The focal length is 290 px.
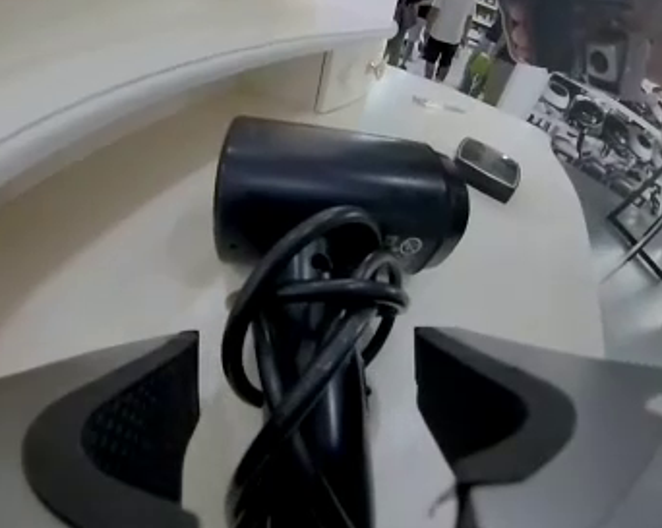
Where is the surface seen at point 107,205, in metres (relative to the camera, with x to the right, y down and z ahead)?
(-0.147, -0.032, 0.159)

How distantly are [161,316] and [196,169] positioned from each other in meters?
0.117

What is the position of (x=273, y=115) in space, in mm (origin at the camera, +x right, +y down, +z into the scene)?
(-56, -147, 261)

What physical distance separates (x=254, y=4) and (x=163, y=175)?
0.696 feet

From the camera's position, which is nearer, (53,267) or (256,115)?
(53,267)

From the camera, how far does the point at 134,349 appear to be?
0.092 meters

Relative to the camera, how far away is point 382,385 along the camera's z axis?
5.80 inches

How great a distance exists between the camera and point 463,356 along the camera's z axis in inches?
3.64

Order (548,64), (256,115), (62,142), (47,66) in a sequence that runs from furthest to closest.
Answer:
(256,115) → (548,64) → (47,66) → (62,142)

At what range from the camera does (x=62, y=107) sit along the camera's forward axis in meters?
0.079

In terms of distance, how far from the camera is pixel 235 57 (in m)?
0.126

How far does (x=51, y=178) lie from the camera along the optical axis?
0.151 metres

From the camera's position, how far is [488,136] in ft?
1.165

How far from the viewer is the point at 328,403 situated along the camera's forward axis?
10.6cm

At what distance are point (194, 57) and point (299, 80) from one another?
0.158 m

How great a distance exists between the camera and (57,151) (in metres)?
0.075

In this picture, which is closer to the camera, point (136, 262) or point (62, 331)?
point (62, 331)

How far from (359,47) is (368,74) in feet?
0.176

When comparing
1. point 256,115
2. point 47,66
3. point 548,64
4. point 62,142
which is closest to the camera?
point 62,142

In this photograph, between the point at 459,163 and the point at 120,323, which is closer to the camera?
the point at 120,323

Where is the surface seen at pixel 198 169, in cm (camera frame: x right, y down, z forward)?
(-10.0, -6.9, 19.8)

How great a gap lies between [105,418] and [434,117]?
0.419 meters

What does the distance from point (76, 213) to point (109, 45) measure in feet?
0.373
